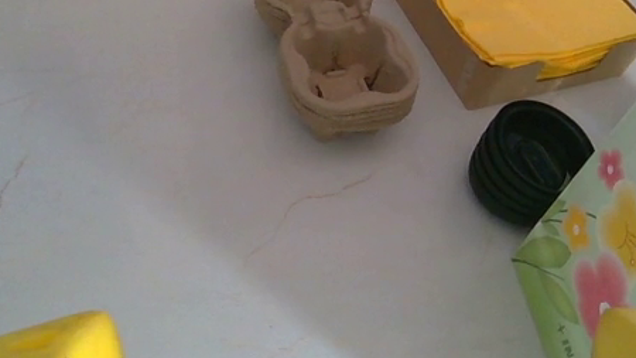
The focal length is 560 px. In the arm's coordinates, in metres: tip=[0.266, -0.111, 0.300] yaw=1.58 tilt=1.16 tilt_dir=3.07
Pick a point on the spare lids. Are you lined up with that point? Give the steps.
Spare lids: at (530, 162)
Where the gripper would land if it went straight down: below the picture
Error right in the picture ≈ 0.180 m
Error up in the picture ≈ 0.230 m
Picture right, in the arm's axes = (cos(yaw), sin(yaw)) = (cos(1.58), sin(1.58)) = (-0.009, 1.000)
Picture up, in the arm's axes = (-sin(yaw), cos(yaw)) = (-1.000, -0.009)
Move = error right * picture right + error up * picture up = 0.180 * (-0.009, 1.000) + 0.230 * (-1.000, -0.009) = (-0.232, 0.178) m
Target = tip + move = (0.266, -0.111) + (-0.232, 0.178) = (0.034, 0.067) m
Length of the move = sqrt((-0.232)^2 + 0.178^2) = 0.292 m
Lined up (within 0.02 m)? 0.292 >= 0.02, so no
